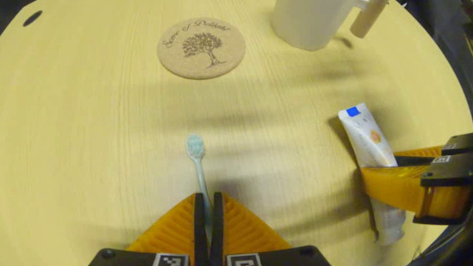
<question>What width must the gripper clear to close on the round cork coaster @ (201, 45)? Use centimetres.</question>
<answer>9.4</answer>
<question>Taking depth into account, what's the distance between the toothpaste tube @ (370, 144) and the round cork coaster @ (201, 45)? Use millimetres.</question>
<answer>201</answer>
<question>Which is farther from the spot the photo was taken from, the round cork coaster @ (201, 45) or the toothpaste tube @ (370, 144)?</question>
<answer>round cork coaster</answer>
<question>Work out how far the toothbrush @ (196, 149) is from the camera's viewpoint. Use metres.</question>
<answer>0.161</answer>
